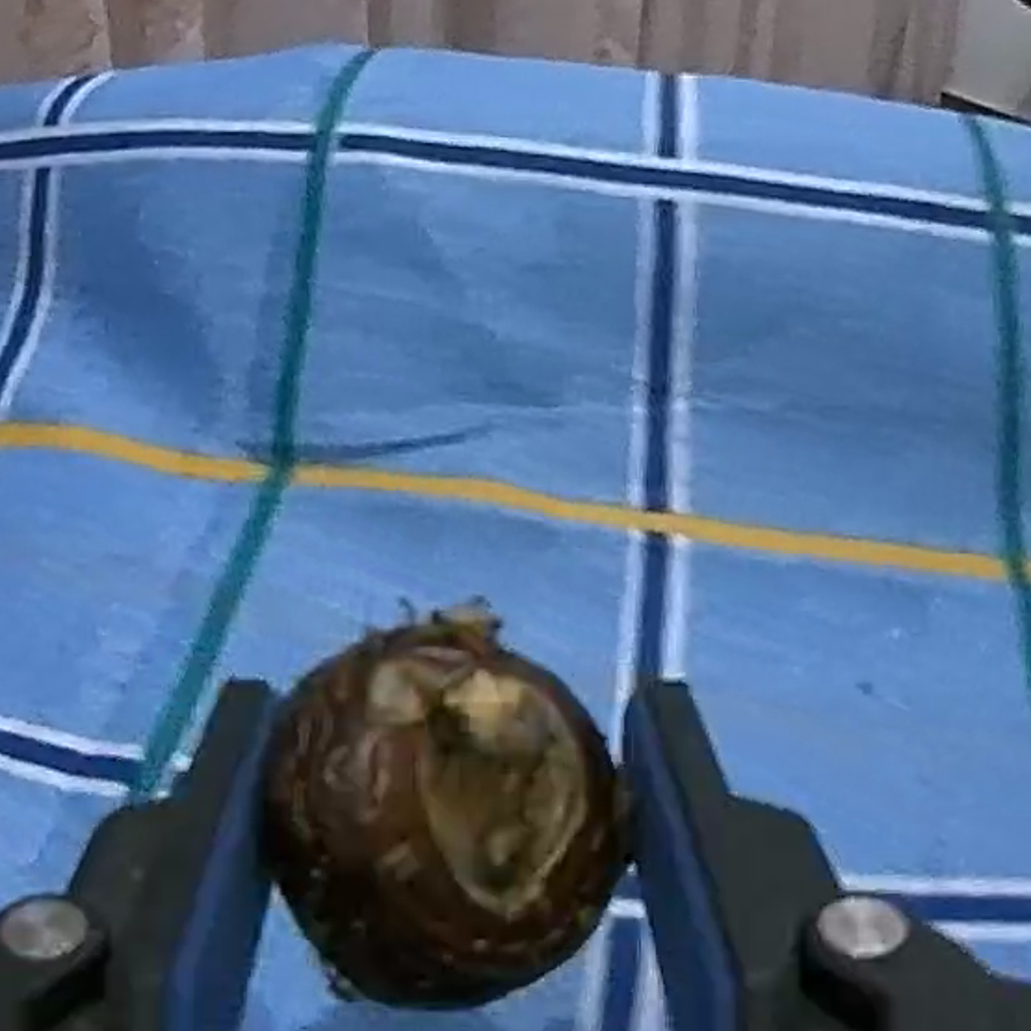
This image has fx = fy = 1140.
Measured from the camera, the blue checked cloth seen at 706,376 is 236 mm away.
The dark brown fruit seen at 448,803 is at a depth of 97 mm.
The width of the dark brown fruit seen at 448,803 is 34 mm.
